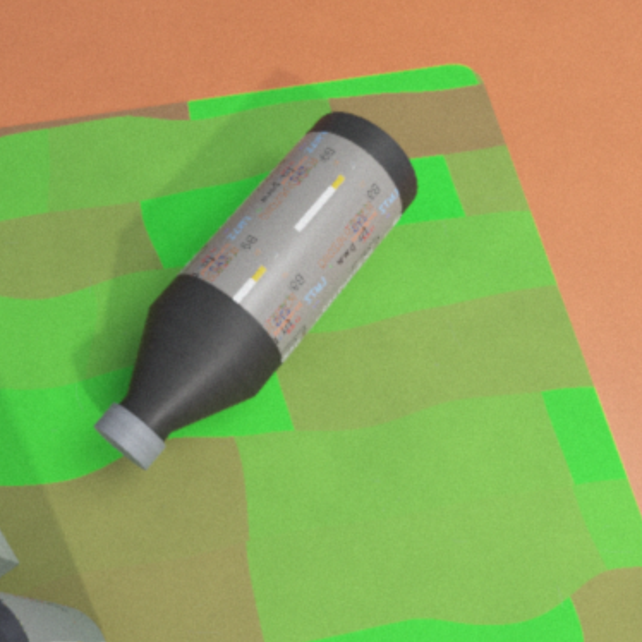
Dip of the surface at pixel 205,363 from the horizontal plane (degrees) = 35
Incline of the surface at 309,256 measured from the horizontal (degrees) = 32
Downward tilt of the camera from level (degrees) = 67
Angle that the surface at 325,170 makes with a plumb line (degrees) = 85
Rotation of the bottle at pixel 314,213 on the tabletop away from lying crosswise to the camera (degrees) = 54
